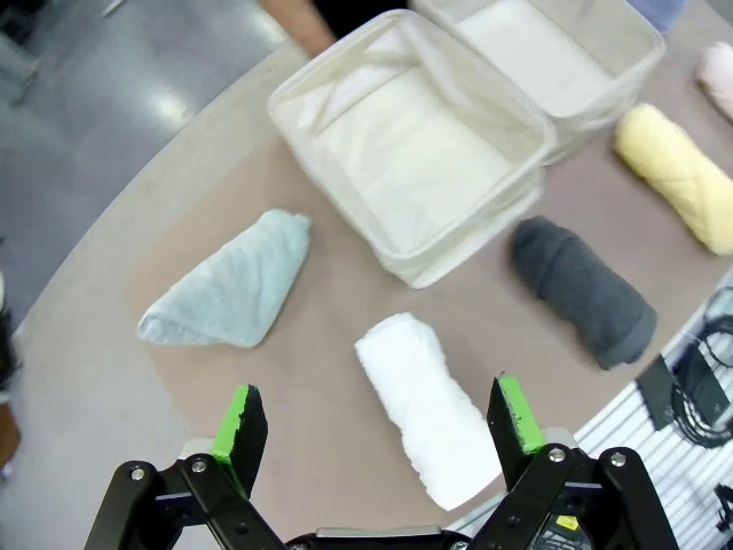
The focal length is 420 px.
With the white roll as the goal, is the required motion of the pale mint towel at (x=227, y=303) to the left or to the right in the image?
right

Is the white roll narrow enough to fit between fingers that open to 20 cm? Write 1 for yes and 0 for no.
1

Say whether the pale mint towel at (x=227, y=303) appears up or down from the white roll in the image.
up

